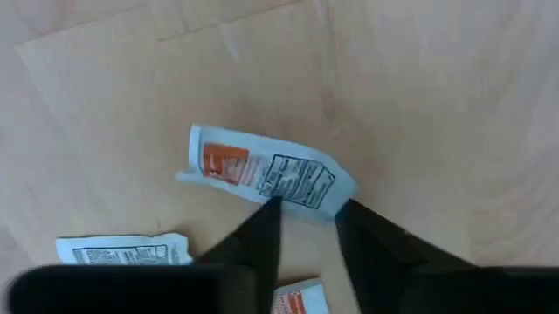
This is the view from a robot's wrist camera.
Work out how far pixel (203, 267) is from the camera's viewpoint.
Options: 24.0 cm | 3.5 cm | 12.6 cm | 6.7 cm
3.5 cm
In this photo, does pixel (85, 204) lie less than 20 cm from the point the shot was taken from?
Options: No | Yes
Yes
Find the depth of pixel (187, 71).
Options: 5.5 cm | 17.8 cm | 12.1 cm | 8.2 cm
8.2 cm
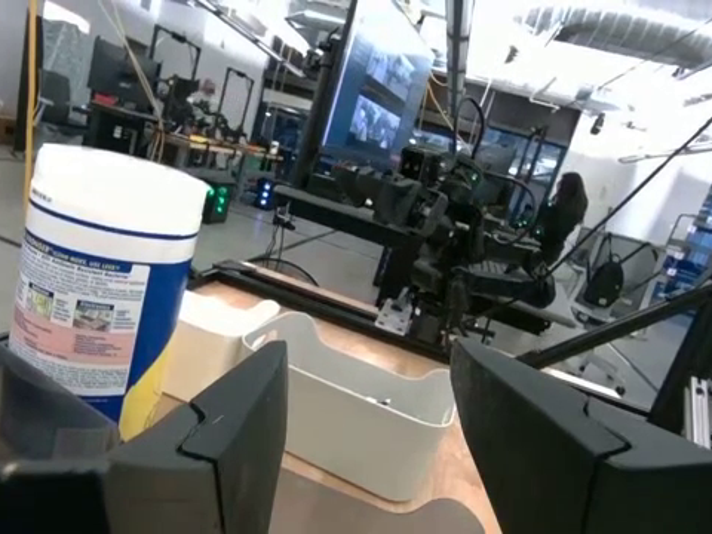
Work out how far pixel (632, 287) is from the camera's viewpoint.
Options: 1082.9 cm | 691.5 cm | 441.6 cm | 1695.9 cm
441.6 cm
In this photo, does pixel (439, 512) lie less than 20 cm from the point the shot was taken from?
Options: No | Yes
No
Find the depth of pixel (559, 146).
Options: 362.7 cm | 514.4 cm
514.4 cm
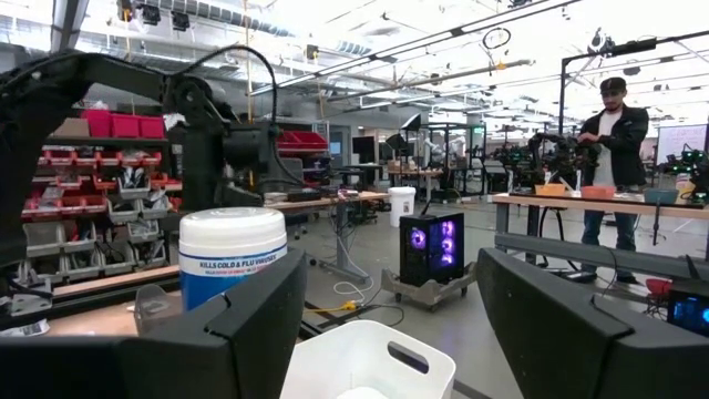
Work out how far pixel (482, 278) is from the camera's viewpoint.
Options: 5.8 cm | 31.3 cm | 17.9 cm | 10.2 cm
10.2 cm
In this photo, does pixel (119, 235) lie less than 400 cm from the point the shot was taken from?
Options: Yes | No
Yes
Find the depth of pixel (471, 345).
Options: 188.6 cm | 318.0 cm
188.6 cm
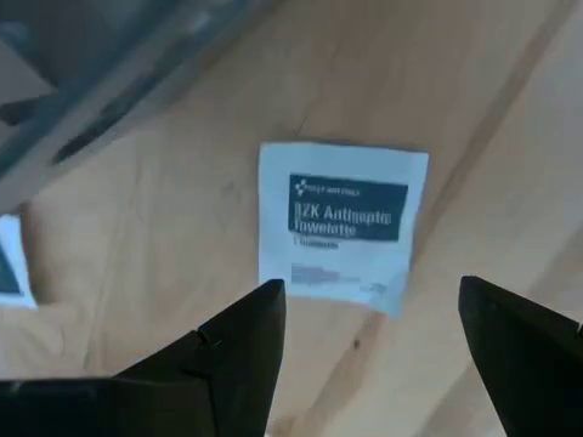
Work out how far pixel (298, 254) is from the camera's viewpoint.
Options: 13.3 cm | 29.0 cm | 63.0 cm
13.3 cm
In this photo, does pixel (396, 84) lie less than 30 cm from the point the shot was taken from?
Options: No | Yes
Yes
Find the depth of pixel (225, 129).
Options: 12.0 cm | 7.7 cm
12.0 cm
